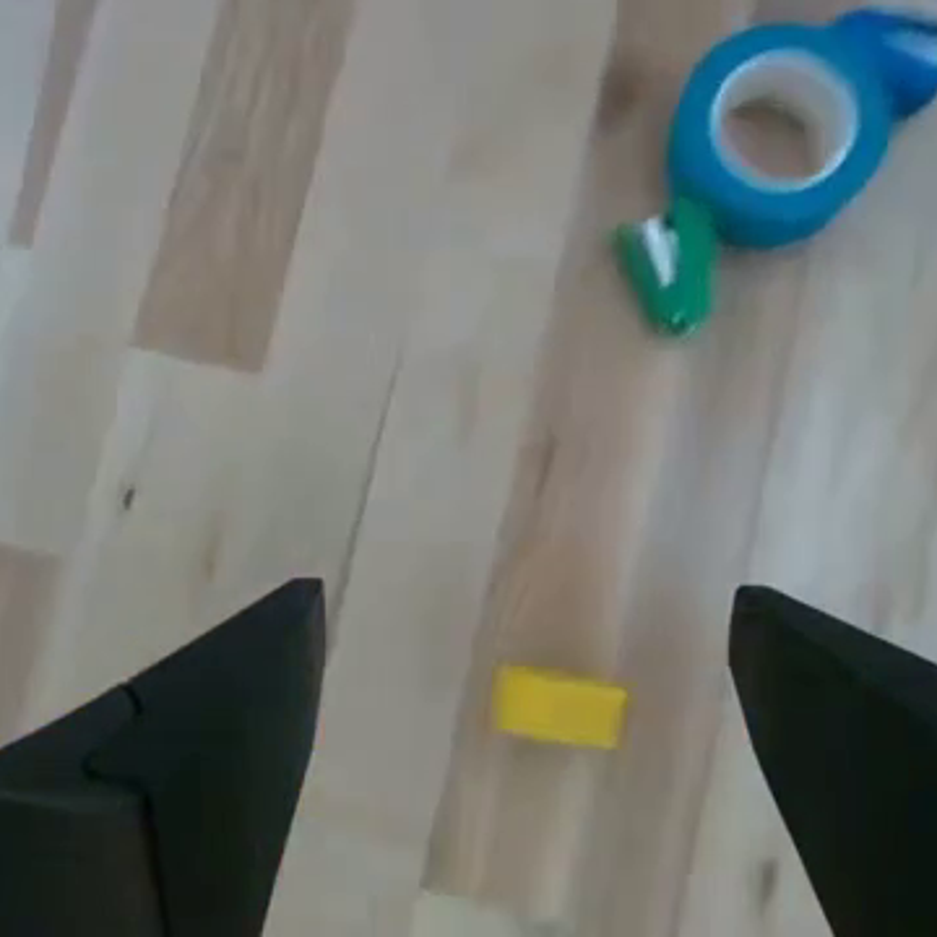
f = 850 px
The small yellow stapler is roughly two centimetres across.
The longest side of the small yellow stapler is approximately four centimetres.
